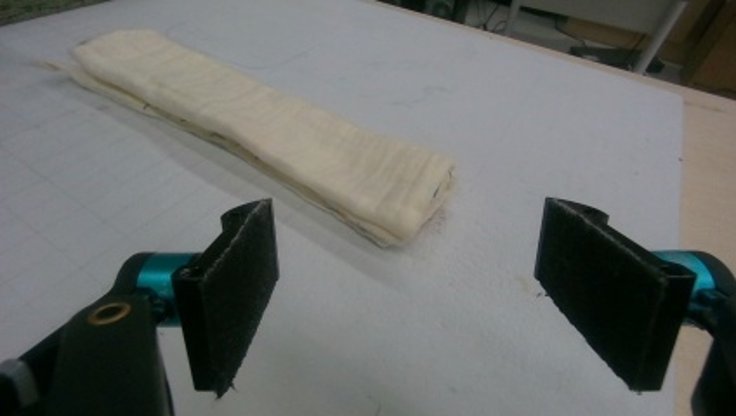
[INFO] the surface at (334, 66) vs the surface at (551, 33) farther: the surface at (551, 33)
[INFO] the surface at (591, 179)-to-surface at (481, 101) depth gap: 6.5 centimeters
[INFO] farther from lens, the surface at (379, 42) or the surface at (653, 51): the surface at (653, 51)
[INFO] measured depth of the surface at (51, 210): 20.5 centimeters
